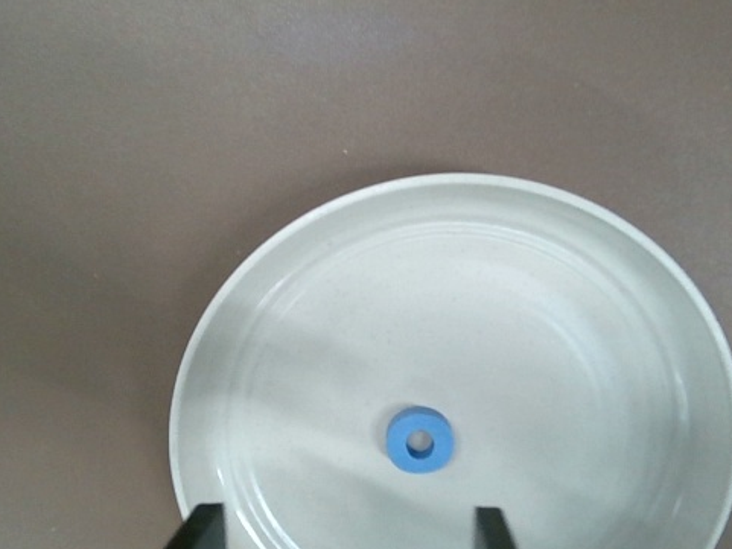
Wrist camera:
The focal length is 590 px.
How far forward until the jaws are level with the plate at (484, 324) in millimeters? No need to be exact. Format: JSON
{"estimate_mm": 54}
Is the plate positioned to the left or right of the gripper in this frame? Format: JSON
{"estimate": "right"}
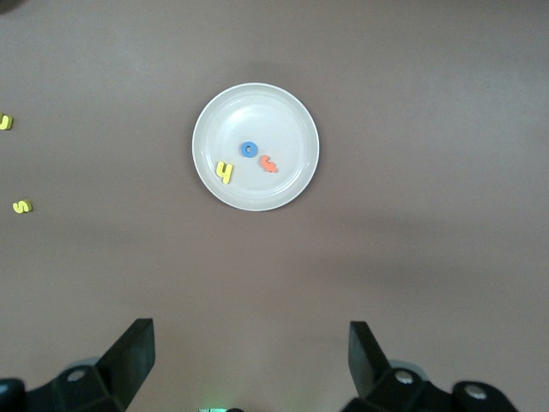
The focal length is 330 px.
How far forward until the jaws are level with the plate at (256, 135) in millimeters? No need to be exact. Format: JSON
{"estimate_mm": 387}
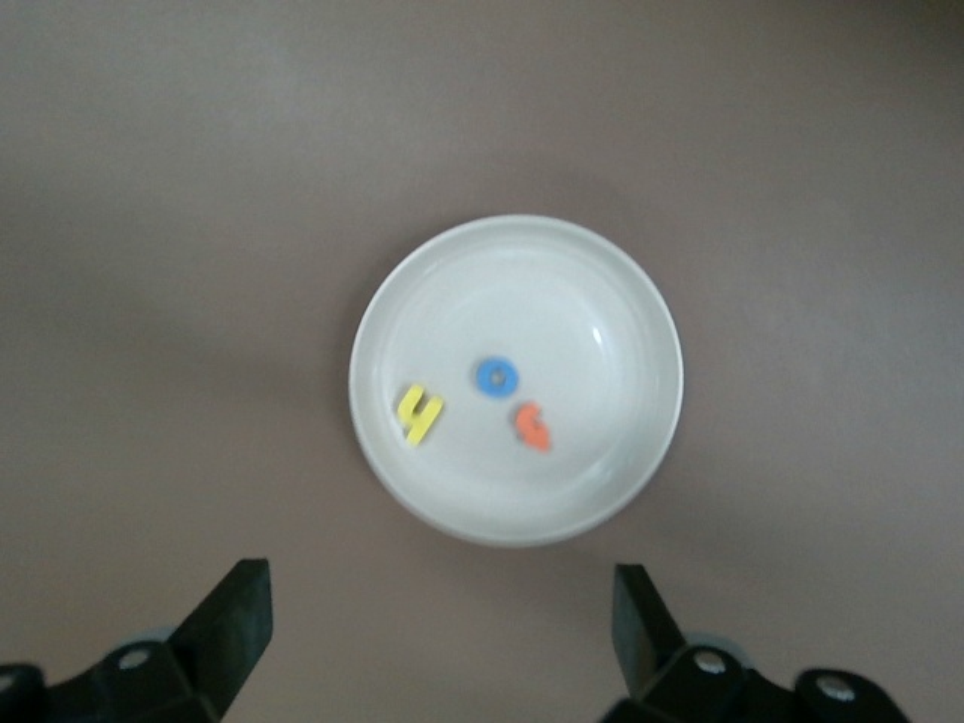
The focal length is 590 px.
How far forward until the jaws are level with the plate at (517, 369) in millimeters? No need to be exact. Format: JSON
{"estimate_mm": 204}
